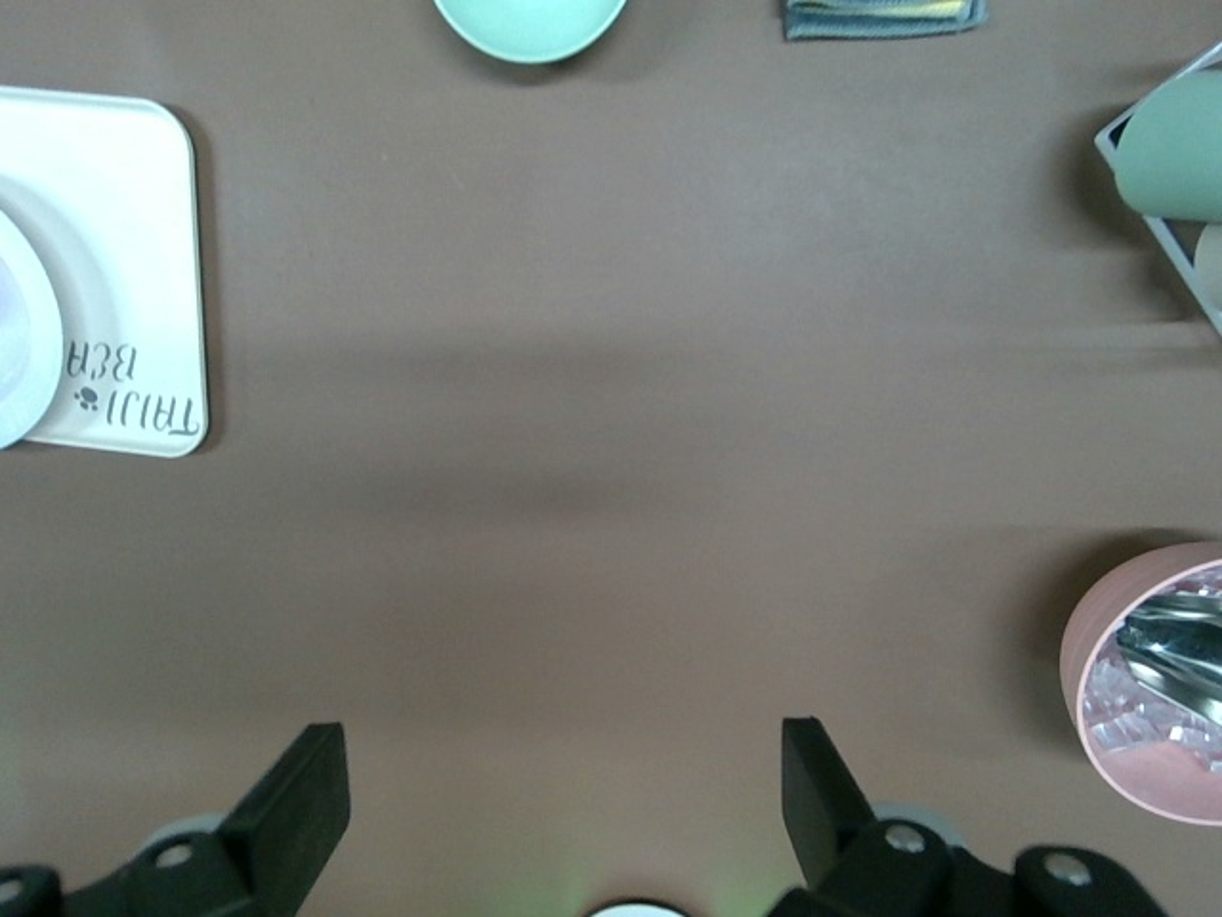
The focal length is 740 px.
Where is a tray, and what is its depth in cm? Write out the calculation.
Location: (96, 167)
Edges: (92, 97), (112, 449)
Size in the image = sqrt((112 - 92)^2 + (449 - 97)^2) = 353 px
Real size: about 26.7 cm
Distance = focal length * real size / size in the image = 740 * 26.7 / 353 = 56.0 cm
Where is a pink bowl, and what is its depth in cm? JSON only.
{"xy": [1159, 778], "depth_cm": 51.7}
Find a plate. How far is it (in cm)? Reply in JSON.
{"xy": [31, 325], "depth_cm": 58.2}
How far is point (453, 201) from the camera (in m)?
0.531
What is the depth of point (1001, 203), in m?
0.493
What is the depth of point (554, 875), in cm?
67.7
